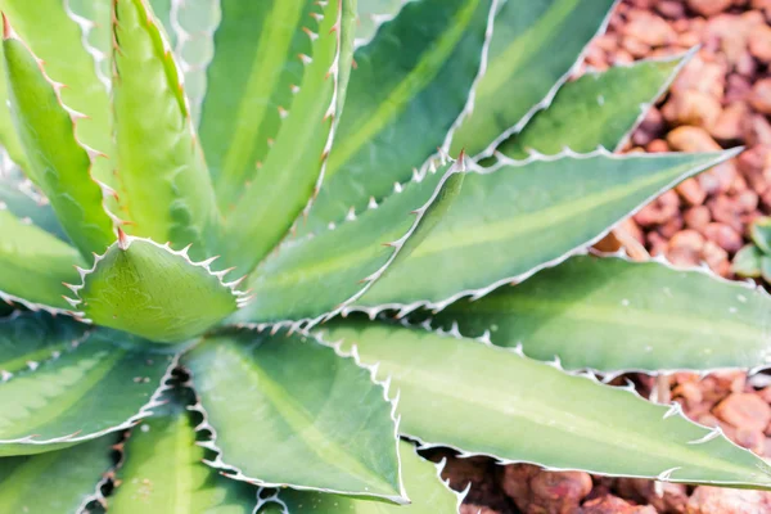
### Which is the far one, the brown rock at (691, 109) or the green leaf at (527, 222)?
the brown rock

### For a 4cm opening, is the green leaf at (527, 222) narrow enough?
no

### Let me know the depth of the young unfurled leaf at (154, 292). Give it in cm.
54.8cm

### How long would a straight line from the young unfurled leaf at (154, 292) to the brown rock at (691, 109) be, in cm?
45.3cm

